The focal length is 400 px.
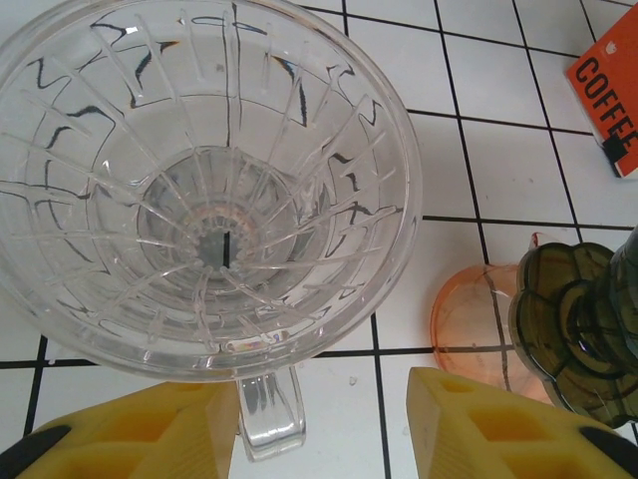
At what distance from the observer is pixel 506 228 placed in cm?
32.5

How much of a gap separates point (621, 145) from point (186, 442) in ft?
1.47

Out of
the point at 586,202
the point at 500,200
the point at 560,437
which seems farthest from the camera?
the point at 586,202

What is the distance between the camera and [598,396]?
0.607ft

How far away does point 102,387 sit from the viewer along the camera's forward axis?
22.0cm

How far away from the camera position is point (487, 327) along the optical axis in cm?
28.9

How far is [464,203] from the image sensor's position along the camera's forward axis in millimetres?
323

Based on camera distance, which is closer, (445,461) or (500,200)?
(445,461)

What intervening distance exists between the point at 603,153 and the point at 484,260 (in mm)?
196

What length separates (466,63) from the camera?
0.38m

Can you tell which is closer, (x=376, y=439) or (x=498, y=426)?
(x=498, y=426)

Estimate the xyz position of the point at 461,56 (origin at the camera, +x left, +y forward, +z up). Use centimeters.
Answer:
(-14.0, 38.1, 18.0)

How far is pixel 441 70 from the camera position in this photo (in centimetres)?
36.7

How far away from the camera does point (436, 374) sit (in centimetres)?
8.5

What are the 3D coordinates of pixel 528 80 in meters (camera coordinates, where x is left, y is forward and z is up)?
(-0.213, 0.393, 0.162)

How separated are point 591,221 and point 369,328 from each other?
23.9 cm

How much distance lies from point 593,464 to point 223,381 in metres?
0.07
